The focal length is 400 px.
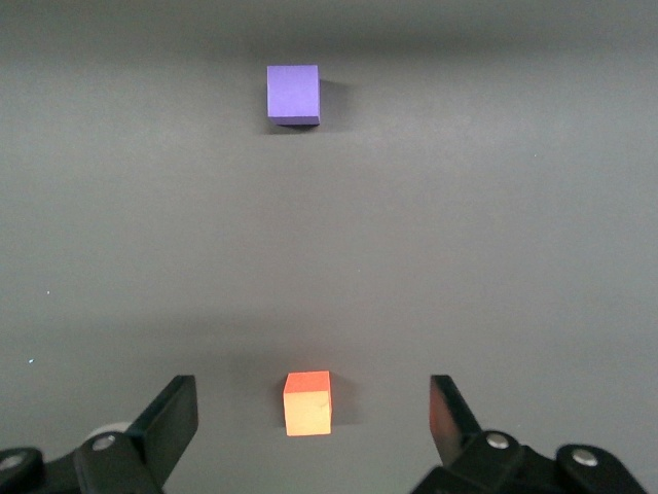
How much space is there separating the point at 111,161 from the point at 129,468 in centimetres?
55.9

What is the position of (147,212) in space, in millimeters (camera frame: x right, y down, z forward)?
(-262, -51, 563)

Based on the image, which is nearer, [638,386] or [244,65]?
[244,65]

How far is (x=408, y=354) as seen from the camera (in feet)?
1.94

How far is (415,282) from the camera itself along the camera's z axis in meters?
0.58

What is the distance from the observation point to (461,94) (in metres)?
0.54

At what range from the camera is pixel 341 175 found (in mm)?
556

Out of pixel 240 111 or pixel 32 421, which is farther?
pixel 32 421

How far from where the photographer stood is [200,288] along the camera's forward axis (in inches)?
22.73

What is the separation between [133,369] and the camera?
1.948 feet

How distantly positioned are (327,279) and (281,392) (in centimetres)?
18.8

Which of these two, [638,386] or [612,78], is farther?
[638,386]

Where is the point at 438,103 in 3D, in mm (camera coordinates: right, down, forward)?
(147, -199, 545)

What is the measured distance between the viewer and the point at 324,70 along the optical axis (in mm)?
540

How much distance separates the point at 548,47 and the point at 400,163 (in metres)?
0.25

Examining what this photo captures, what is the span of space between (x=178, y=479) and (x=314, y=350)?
302mm

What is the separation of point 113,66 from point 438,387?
23.61 inches

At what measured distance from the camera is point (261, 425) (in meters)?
0.61

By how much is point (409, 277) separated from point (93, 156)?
479 mm

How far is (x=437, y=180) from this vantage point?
21.95 inches

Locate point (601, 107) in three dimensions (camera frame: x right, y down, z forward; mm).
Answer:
(373, -195, 544)
